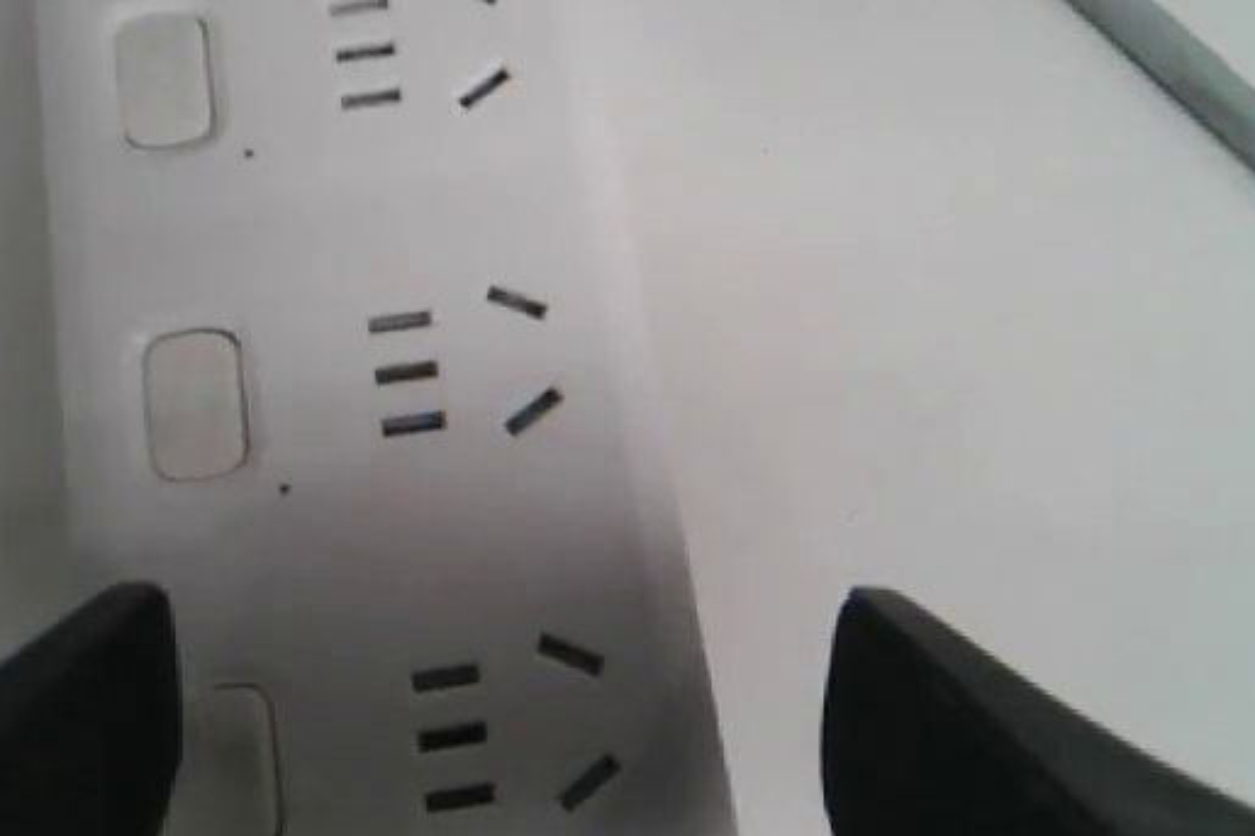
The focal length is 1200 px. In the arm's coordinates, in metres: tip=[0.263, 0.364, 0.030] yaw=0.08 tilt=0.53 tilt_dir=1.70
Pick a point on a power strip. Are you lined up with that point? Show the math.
Power strip: at (359, 413)
Where the gripper would land: (500, 726)
Offset right in the image: about -0.017 m
Offset up in the image: about 0.035 m
Image right, in the arm's axes = (cos(yaw), sin(yaw)) = (cos(0.08), sin(0.08)) = (0.997, 0.080)
Image up, in the arm's axes = (-sin(yaw), cos(yaw)) = (-0.080, 0.997)
Move = offset right * image right + offset up * image up = -0.017 * (0.997, 0.080) + 0.035 * (-0.080, 0.997) = (-0.020, 0.034) m
Goal = tip + move = (0.263, 0.364) + (-0.020, 0.034) = (0.243, 0.398) m
Distance to move = sqrt((-0.020)^2 + 0.034^2) = 0.039 m
Lined up (within 0.02 m)? 0.039 >= 0.02, so no
